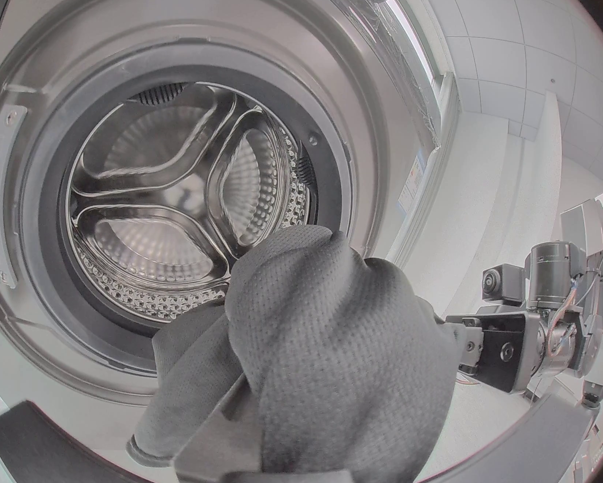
how far apart pixel [424, 146] and pixel [397, 191]
A: 2.5 cm
B: 5.2 cm
C: 1.2 cm
D: 10.8 cm
Answer: D
Need the farther of pixel [411, 253] and pixel [437, 181] from the camera.
A: pixel [411, 253]
B: pixel [437, 181]
Answer: A
How big is the depth gap between pixel [435, 262] and pixel [240, 187]?
A: 77.8 cm
B: 153.5 cm
Answer: B
Between pixel [373, 100] and pixel [397, 191], which is at greater depth?
A: pixel [397, 191]
B: pixel [373, 100]
Answer: A
Please compute the straight-line distance between pixel [411, 253] and pixel [437, 181].
A: 191.1 cm
B: 90.3 cm
Answer: B
